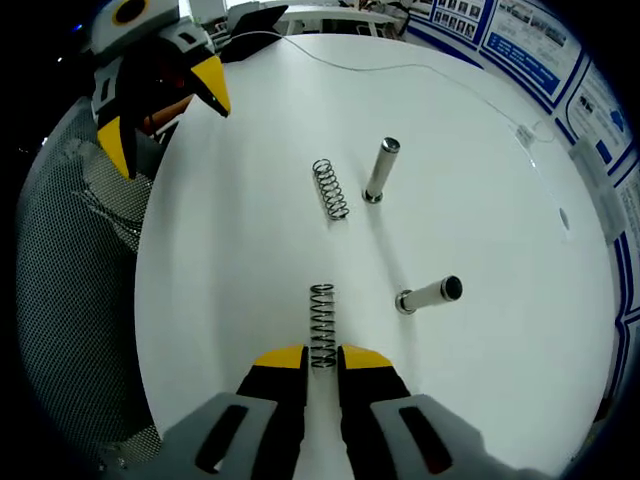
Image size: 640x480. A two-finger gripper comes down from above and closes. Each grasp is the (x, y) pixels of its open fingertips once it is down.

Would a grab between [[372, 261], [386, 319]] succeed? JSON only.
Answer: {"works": false, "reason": "misses"}

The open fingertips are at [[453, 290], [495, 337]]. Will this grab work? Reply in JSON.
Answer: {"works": false, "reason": "misses"}

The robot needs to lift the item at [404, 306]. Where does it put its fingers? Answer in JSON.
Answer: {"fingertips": [[419, 332], [426, 265]]}

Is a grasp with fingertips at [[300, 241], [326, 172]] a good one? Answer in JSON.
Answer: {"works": false, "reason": "misses"}

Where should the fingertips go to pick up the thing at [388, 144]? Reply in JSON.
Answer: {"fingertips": [[377, 150], [382, 203]]}

